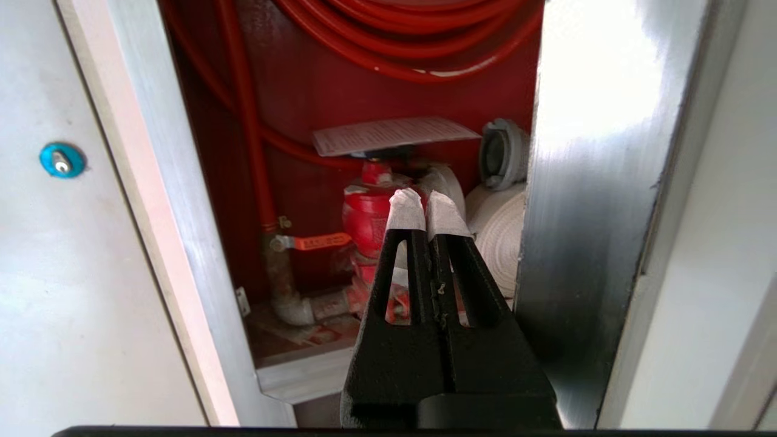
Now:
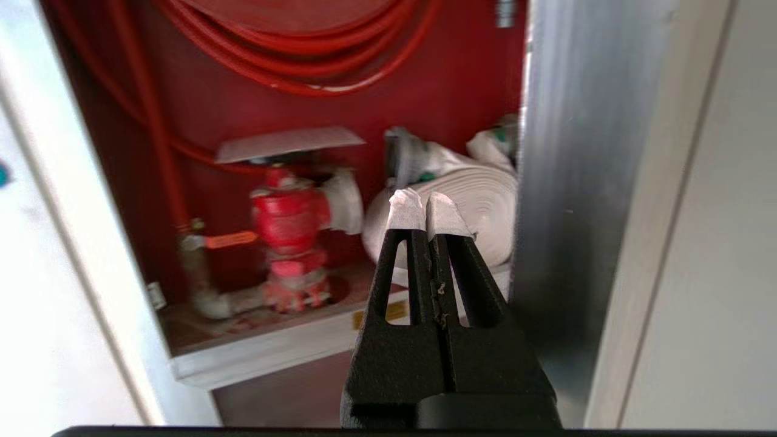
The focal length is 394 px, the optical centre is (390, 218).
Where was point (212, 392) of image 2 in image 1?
[294, 407]
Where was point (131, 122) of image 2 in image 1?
[218, 108]
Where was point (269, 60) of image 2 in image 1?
[375, 40]
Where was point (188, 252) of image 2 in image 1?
[275, 253]
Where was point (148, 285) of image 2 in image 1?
[236, 290]
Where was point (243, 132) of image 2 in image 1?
[333, 121]
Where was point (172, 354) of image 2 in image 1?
[257, 365]
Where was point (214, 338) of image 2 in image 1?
[299, 348]
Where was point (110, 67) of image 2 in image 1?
[201, 46]
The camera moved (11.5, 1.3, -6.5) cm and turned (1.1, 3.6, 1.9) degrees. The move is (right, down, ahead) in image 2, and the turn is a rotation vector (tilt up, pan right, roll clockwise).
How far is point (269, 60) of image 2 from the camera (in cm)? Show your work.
Match in image 1: (375, 40)
Lens distortion: small
With the camera's turn undone = (375, 40) rotated by (-1.1, -3.6, -1.9) degrees = (345, 49)
Parallax in x = 345 - 269 = 76 px
Pixels from centre = 345 - 390 = -45 px
Depth = (focal length * move right - pixels from centre * move ahead) / parallax = (394 * 11.5 - (-45) * (-6.5)) / 76 = (4531 - 292.5) / 76 = 4238.5 / 76 = 55.8 cm
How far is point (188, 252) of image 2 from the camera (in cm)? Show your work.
Match in image 1: (275, 253)
Lens distortion: small
With the camera's turn undone = (275, 253) rotated by (-1.1, -3.6, -1.9) degrees = (249, 266)
Parallax in x = 249 - 188 = 61 px
Pixels from centre = 249 - 390 = -141 px
Depth = (focal length * move right - pixels from centre * move ahead) / parallax = (394 * 11.5 - (-141) * (-6.5)) / 61 = (4531 - 916.5) / 61 = 3614.5 / 61 = 59.3 cm
